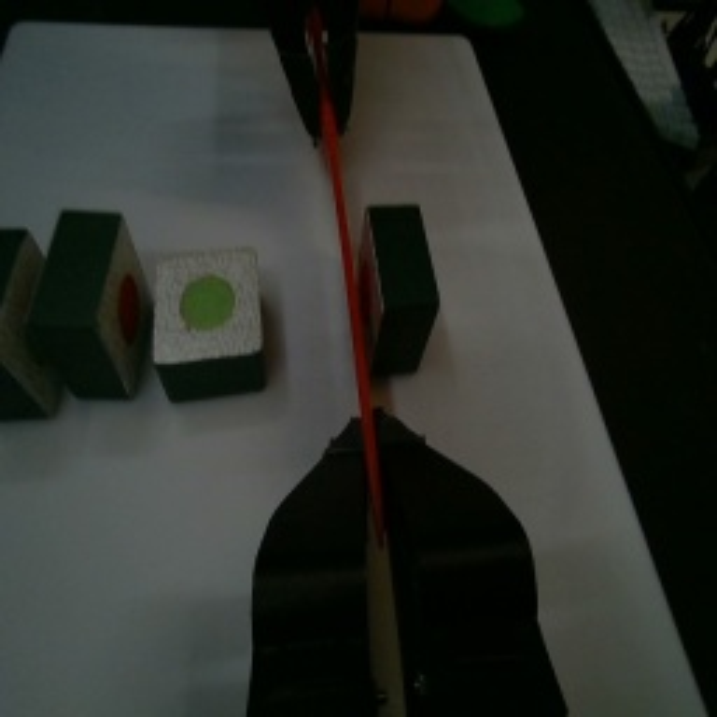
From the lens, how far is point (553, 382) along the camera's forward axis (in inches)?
7.36

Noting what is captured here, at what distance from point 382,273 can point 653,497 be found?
0.126 m

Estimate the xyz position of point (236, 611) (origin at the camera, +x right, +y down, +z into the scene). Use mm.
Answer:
(-40, 60, 137)

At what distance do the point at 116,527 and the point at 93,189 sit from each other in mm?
135

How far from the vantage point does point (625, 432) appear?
0.587 feet

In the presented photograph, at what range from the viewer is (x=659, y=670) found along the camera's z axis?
0.462ft

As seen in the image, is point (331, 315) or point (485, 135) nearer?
point (331, 315)

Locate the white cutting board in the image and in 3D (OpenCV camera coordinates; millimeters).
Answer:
(250, 169), at (-57, -74, 224)

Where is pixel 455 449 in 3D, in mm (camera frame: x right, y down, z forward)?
(37, 26, 170)

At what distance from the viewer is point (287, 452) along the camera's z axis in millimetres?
162

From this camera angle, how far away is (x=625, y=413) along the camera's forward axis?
183mm

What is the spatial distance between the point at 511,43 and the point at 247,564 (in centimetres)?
31.2

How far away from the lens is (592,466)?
0.171m

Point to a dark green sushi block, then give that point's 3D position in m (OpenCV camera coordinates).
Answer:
(399,284), at (0.013, -0.020, 0.150)

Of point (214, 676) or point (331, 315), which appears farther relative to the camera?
point (331, 315)

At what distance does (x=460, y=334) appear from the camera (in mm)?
194

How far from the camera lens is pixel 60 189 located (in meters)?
0.211

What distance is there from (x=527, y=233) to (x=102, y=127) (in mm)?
231

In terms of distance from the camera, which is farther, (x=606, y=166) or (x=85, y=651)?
(x=606, y=166)
